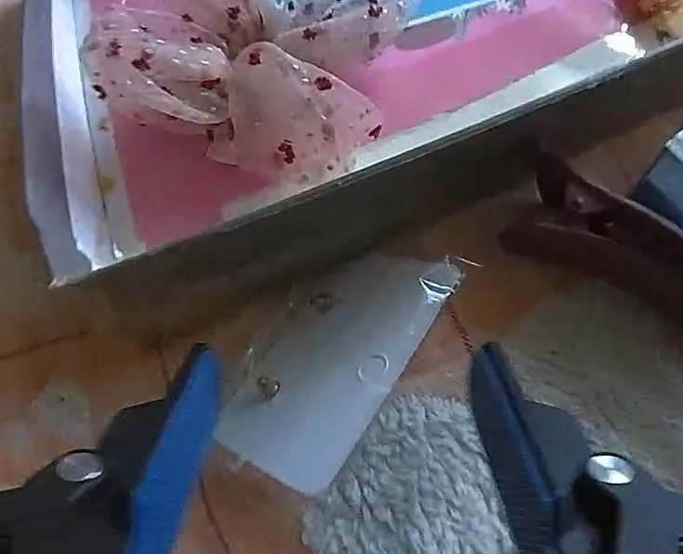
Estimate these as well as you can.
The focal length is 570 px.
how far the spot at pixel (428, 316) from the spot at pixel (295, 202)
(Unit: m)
That's roughly 0.048 m.

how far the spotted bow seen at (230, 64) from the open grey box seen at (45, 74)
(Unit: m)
That's roughly 0.068 m.

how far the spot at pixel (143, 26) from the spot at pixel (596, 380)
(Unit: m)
That's roughly 0.160 m.

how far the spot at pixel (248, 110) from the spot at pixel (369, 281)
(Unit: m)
That's roughly 0.056 m.

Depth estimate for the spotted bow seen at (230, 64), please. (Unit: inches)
It's 6.2 in away.

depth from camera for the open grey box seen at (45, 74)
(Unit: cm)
16.5 cm from the camera.

